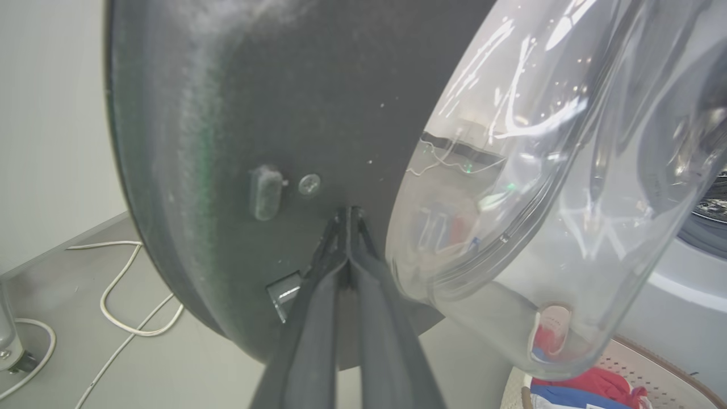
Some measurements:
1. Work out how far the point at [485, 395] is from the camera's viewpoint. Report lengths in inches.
~19.3 in
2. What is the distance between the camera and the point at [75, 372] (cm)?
~52.7 cm
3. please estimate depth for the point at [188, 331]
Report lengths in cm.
~57.3 cm
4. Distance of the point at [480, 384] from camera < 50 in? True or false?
true
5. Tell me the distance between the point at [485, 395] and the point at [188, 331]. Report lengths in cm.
~59.6 cm
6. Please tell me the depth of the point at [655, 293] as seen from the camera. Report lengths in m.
~0.418 m
